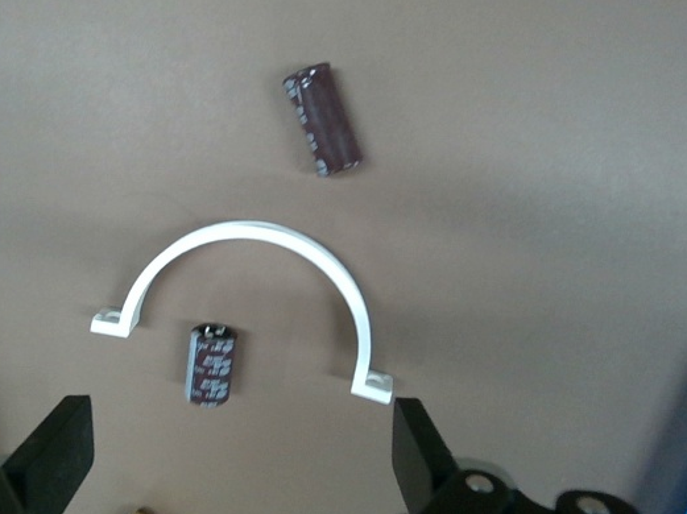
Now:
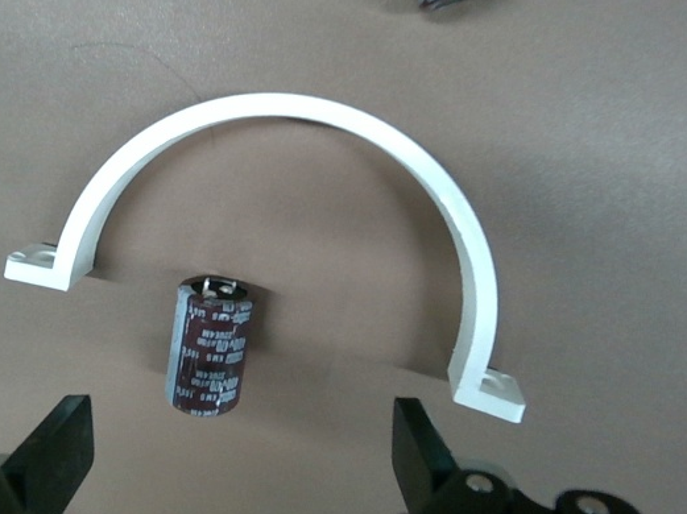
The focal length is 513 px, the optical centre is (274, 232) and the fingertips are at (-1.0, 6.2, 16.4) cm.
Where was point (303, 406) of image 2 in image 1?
[269, 399]
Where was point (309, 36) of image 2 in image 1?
[260, 186]
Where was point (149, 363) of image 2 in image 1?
[175, 377]
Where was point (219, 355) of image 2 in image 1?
[216, 370]
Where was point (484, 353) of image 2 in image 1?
[365, 363]
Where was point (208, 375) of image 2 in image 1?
[210, 382]
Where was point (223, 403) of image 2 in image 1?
[219, 398]
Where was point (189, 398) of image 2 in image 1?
[199, 397]
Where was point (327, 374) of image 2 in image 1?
[282, 379]
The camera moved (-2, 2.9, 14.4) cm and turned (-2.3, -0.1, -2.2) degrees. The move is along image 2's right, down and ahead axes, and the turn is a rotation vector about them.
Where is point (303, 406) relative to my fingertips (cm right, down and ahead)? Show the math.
Match in image 1: (269, 399)
Lens distortion: small
Without the rotation = (269, 399) rotated by (2.3, 0.1, 2.2) degrees = (264, 376)
Disparity in x = 264 - 303 = -39 px
Pixels from centre = 264 - 274 = -10 px
Depth = (focal length · move right - pixels from centre · move ahead) / disparity = (513 · (-2) - (-10) · 14.4) / (-39) = (-1026 - (-144)) / (-39) = -882 / (-39) = 22.6 cm
Right of the camera = (x - centre x) · depth / focal length = (303 - 274) · 22.6 / 513 = 1.3 cm
Down from the camera = (y - centre y) · depth / focal length = (406 - 232) · 22.6 / 513 = 7.7 cm
Offset = (right, down, depth) - fingertips = (1.3, 7.7, 22.6) - (-1.0, 6.2, 16.4) = (2.3, 1.5, 6.2) cm
Is that point where the fingertips would close? no
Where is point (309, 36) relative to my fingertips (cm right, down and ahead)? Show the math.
Match in image 1: (260, 186)
Lens distortion: small
Without the rotation = (260, 186) rotated by (2.3, 0.1, 2.2) degrees = (263, 165)
Disparity in y = 165 - 36 = 129 px
Pixels from centre = 165 - 232 = -67 px
Depth = (focal length · move down - pixels from centre · move ahead) / disparity = (513 · 2.9 - (-67) · 14.4) / 129 = (1487.7 - (-964.8)) / 129 = 2452.5 / 129 = 19.0 cm
Right of the camera = (x - centre x) · depth / focal length = (309 - 274) · 19.0 / 513 = 1.3 cm
Down from the camera = (y - centre y) · depth / focal length = (36 - 232) · 19.0 / 513 = -7.3 cm
Offset = (right, down, depth) - fingertips = (1.3, -7.3, 19.0) - (-1.0, 6.2, 16.4) = (2.3, -13.5, 2.6) cm
Is that point where the fingertips would close? no
